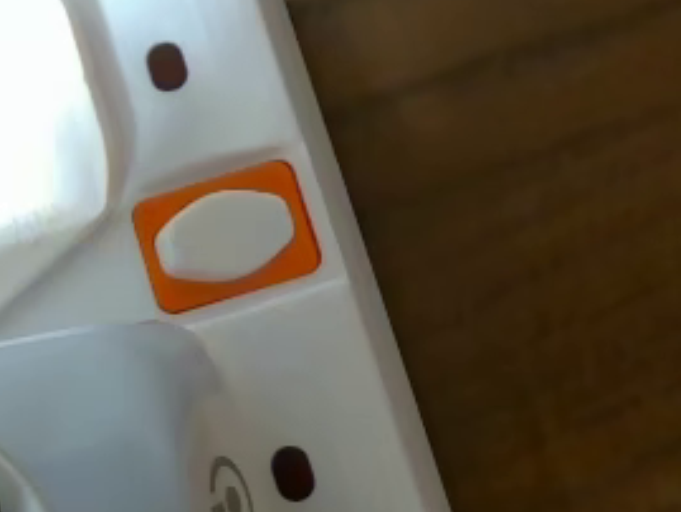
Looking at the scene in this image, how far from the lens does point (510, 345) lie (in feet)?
0.38

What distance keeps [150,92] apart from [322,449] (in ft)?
0.16

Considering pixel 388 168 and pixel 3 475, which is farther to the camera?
pixel 388 168

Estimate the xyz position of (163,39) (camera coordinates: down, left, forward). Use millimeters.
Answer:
(-27, 23, 107)

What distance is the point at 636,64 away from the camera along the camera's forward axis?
11.5 centimetres

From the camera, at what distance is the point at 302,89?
0.381 feet

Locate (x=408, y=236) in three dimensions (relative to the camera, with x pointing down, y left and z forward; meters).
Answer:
(-0.003, -0.010, 0.121)

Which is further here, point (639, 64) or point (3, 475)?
point (639, 64)

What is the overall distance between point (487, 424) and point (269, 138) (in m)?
0.05

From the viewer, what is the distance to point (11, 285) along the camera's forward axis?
10.7cm

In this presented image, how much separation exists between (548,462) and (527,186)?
3.9cm

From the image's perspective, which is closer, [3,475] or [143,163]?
[3,475]

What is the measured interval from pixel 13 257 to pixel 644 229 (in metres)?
0.08

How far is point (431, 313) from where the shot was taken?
0.390ft

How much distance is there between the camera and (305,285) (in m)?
0.10

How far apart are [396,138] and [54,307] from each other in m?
0.05

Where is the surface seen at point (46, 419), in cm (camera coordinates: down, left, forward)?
(1.5, 2.7, 7.4)

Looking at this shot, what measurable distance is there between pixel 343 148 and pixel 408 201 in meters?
0.01

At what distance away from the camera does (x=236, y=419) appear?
3.53 inches

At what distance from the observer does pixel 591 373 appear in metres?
0.11

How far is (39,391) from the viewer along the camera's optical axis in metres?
0.08
